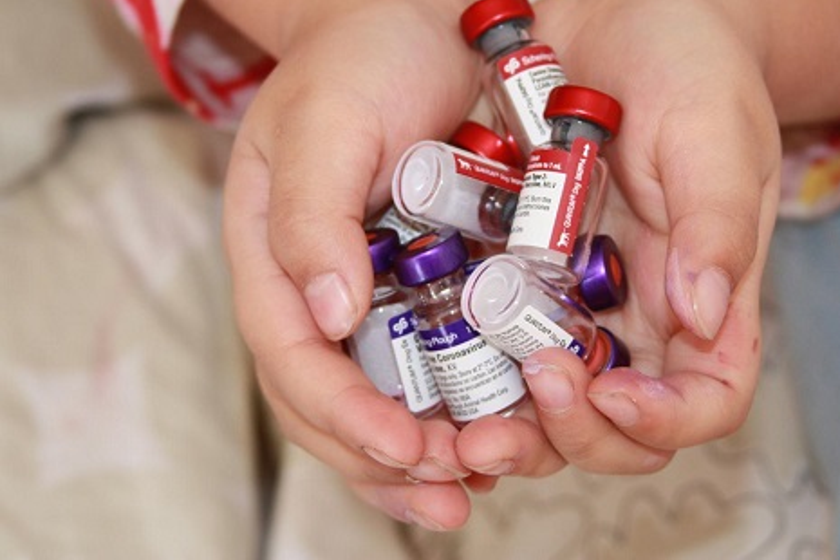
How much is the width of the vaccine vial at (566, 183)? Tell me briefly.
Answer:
Approximately 0.015 metres.
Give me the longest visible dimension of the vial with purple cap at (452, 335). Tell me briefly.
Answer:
It's about 0.035 metres long.
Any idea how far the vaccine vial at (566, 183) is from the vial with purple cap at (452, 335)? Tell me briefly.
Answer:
Best guess: 0.035 metres.
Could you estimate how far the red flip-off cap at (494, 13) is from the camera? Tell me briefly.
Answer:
I'd estimate 0.349 metres.
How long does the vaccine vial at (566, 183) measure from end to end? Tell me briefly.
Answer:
Maybe 0.036 metres.
